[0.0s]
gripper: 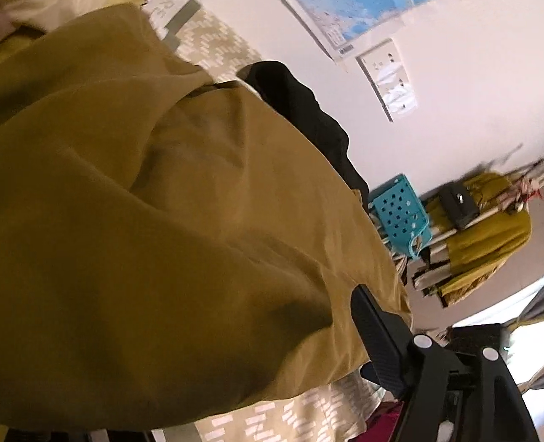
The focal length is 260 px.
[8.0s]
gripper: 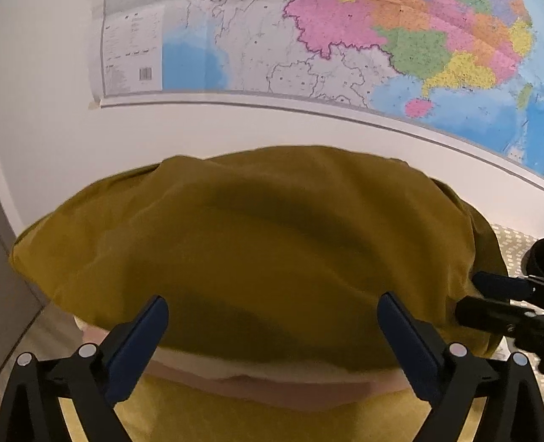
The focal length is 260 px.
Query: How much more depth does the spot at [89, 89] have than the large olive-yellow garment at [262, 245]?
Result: Approximately 0.192 m.
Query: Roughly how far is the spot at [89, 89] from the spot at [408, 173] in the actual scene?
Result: Approximately 0.518 m.
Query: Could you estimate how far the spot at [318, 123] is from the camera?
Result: Approximately 0.323 m.
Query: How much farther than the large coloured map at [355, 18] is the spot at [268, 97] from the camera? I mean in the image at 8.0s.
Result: Approximately 0.087 m.
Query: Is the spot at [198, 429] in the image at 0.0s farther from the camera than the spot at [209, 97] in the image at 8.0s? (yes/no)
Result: No.
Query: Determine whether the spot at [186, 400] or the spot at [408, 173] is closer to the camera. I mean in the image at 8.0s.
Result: The spot at [186, 400].
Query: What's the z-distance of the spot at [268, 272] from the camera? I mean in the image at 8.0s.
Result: Approximately 0.141 m.
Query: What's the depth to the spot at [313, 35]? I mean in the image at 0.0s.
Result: Approximately 0.360 m.
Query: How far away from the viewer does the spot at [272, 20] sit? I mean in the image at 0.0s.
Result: Approximately 0.324 m.
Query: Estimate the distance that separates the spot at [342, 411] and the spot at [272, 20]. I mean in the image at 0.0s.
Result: Approximately 0.521 m.
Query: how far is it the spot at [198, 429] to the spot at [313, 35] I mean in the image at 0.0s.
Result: Approximately 0.512 m.
